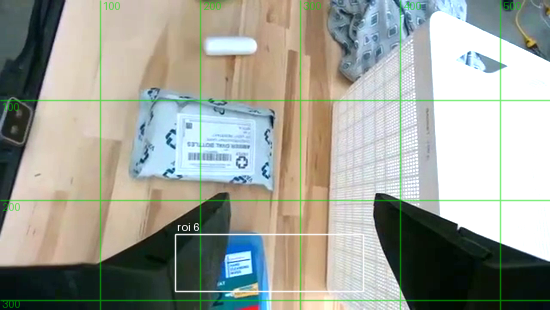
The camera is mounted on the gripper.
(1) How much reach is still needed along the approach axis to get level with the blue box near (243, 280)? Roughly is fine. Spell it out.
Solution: Seventeen centimetres.
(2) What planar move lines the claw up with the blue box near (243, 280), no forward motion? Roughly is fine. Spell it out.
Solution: Left: six centimetres and down: twenty-one centimetres.
